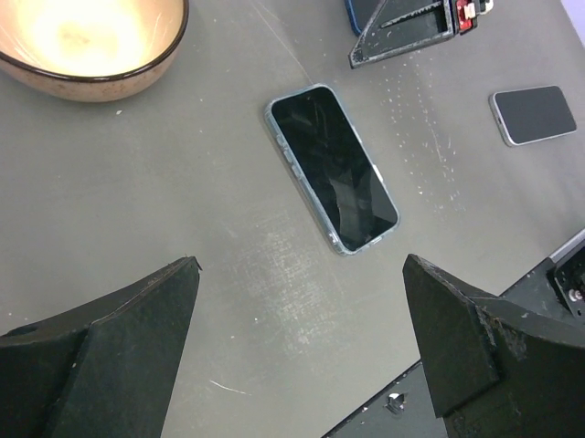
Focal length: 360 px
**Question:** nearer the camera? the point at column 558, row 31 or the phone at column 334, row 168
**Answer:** When the point at column 558, row 31 and the phone at column 334, row 168 are compared by distance to the camera, the closer is the phone at column 334, row 168.

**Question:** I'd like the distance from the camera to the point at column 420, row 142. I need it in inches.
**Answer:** Measured from the camera, the point at column 420, row 142 is 14.8 inches away.

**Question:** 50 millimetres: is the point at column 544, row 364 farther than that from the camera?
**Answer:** yes

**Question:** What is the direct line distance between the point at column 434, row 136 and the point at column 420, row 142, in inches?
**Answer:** The Euclidean distance from the point at column 434, row 136 to the point at column 420, row 142 measures 1.0 inches.

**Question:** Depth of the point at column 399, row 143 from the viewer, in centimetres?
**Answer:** The distance between the lens and the point at column 399, row 143 is 36.4 centimetres.

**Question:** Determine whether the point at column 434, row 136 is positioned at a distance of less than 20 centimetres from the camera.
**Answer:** no

